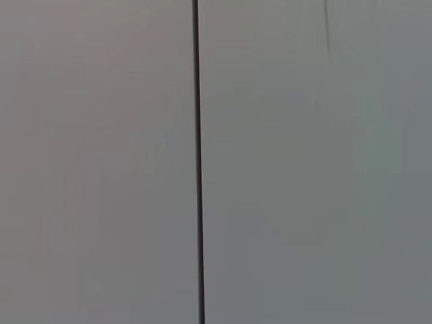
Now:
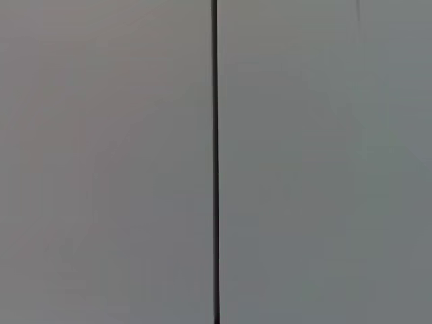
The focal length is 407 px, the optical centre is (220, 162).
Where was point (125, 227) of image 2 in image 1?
[112, 248]
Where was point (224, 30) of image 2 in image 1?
[205, 61]
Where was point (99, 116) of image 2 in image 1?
[88, 142]
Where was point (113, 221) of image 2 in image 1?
[101, 241]
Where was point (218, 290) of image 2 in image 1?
[202, 307]
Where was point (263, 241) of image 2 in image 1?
[245, 259]
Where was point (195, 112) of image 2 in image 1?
[179, 137]
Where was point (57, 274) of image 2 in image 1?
[46, 294]
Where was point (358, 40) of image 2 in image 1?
[329, 71]
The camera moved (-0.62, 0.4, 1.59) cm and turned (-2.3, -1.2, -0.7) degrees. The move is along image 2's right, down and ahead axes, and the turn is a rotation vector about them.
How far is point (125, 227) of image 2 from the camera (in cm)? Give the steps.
Match in image 1: (112, 248)
Lens distortion: small
Corrected for the turn = (112, 248) rotated by (2.3, 1.2, 0.7) degrees = (121, 229)
Shift in x = 121 - 125 = -4 px, too small to triangulate
Estimated depth ≈ 27.7 cm
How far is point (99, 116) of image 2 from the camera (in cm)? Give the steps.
Match in image 1: (88, 142)
Lens distortion: small
Corrected for the turn = (88, 142) rotated by (2.3, 1.2, 0.7) degrees = (97, 124)
Shift in y = 124 - 116 = 8 px, too small to triangulate
Estimated depth ≈ 27.4 cm
